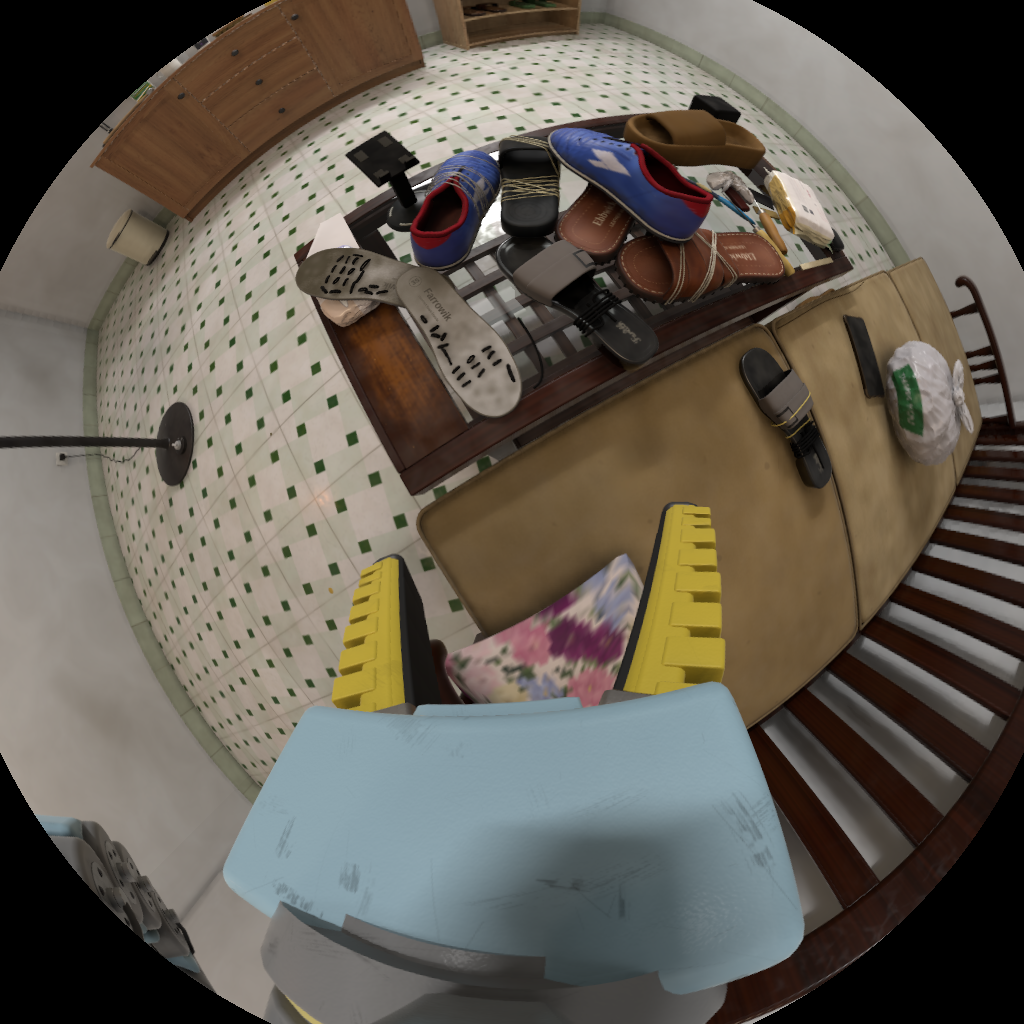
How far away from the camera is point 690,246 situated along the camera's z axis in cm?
26.8

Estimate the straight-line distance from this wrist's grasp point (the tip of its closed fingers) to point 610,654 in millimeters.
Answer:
268

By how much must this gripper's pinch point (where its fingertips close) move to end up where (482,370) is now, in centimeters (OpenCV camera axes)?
(-4.0, -17.3, 20.7)

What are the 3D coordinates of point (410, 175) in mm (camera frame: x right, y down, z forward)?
(-334, -1106, 692)

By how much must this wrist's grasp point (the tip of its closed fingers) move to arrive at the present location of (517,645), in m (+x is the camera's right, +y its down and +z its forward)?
(-0.002, 0.131, 0.226)

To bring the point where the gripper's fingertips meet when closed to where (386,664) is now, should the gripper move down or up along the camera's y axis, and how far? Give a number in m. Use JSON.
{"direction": "down", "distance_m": 0.019}

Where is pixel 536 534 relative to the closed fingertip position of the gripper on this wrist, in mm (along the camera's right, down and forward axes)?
(21, 7, 271)

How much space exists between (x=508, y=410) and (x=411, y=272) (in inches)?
8.37

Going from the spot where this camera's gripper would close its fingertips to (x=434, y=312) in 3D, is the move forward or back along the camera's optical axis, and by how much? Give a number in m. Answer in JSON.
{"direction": "forward", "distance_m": 0.199}

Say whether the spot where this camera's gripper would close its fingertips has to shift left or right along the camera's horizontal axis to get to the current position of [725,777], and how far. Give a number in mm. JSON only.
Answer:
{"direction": "right", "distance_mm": 17}

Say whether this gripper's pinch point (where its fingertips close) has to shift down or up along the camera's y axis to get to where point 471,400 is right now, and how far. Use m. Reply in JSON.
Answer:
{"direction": "up", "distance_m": 0.140}

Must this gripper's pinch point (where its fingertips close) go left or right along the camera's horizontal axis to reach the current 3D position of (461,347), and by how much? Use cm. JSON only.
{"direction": "left", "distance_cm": 6.5}

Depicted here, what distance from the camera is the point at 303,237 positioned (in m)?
0.732

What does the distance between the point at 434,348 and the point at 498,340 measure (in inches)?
2.84

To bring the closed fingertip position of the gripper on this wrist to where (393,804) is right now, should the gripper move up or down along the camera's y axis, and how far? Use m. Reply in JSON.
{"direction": "down", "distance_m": 0.021}

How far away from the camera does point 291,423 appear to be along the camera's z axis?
0.799 m

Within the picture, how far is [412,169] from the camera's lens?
689 millimetres

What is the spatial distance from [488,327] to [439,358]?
0.065 m

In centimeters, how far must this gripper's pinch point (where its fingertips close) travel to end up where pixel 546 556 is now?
27.8

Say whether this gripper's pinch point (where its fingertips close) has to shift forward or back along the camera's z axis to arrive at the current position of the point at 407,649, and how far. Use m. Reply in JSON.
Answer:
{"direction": "back", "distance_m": 0.054}
